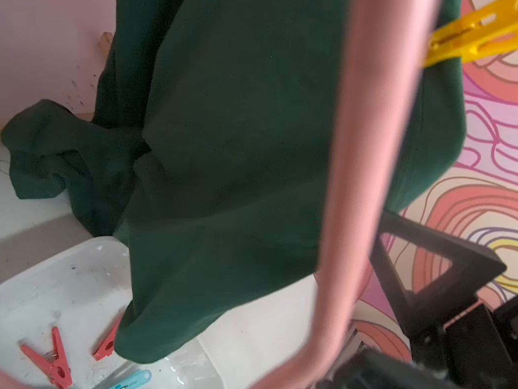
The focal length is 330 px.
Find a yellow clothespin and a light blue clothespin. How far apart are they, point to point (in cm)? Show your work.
Yellow clothespin: at (501, 29), depth: about 13.7 cm
Light blue clothespin: at (139, 378), depth: about 37.0 cm
Gap across the image: about 35.9 cm
Depth gap = 37.0 - 13.7 = 23.3 cm
Distance = sqrt(gap across the image^2 + depth gap^2) = sqrt(35.9^2 + 23.3^2) = 42.8 cm
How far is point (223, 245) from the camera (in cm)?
21.8
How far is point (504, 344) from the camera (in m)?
0.177
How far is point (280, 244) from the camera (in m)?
0.207
